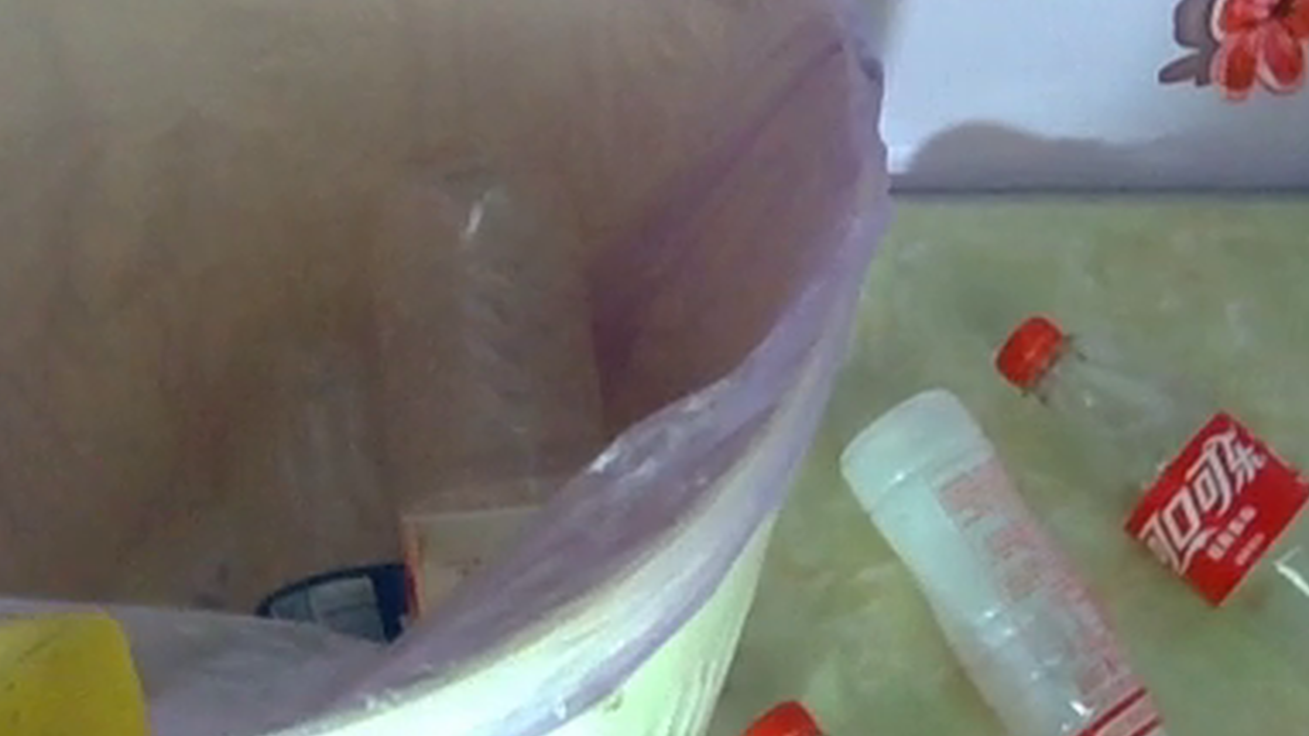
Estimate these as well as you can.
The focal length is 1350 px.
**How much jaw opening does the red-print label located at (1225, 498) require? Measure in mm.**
Approx. 57 millimetres

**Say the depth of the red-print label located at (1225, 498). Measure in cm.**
Approx. 50.5 centimetres

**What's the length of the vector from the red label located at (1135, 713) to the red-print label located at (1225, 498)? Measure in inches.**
Approx. 3.5 inches

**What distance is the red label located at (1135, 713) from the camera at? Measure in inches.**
Approx. 18.3 inches

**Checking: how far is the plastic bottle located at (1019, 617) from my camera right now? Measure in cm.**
Approx. 47.4 centimetres

